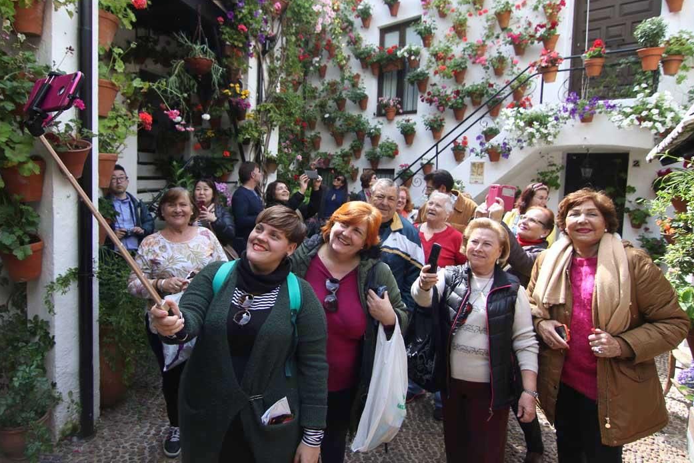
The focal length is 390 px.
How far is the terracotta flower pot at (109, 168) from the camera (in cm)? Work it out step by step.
Opposite edges: (108, 153), (106, 189)
True size ~ 28.7 cm
Size in the image = sqrt((108 - 106)**2 + (189 - 153)**2) = 36 px
Distance = focal length * true size / size in the image = 390 * 28.7 / 36 = 310.9 cm
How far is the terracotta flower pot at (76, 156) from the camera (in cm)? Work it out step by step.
Opposite edges: (60, 146), (81, 176)
True size ~ 25.0 cm
Size in the image = sqrt((81 - 60)**2 + (176 - 146)**2) = 37 px
Distance = focal length * true size / size in the image = 390 * 25.0 / 37 = 263.5 cm
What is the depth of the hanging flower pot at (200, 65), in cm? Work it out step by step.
Opposite edges: (185, 63), (213, 63)
True size ~ 35.7 cm
Size in the image = 213 - 185 = 28 px
Distance = focal length * true size / size in the image = 390 * 35.7 / 28 = 497.3 cm
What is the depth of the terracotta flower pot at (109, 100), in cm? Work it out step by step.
Opposite edges: (105, 79), (105, 117)
True size ~ 30.3 cm
Size in the image = 117 - 79 = 38 px
Distance = focal length * true size / size in the image = 390 * 30.3 / 38 = 311.0 cm
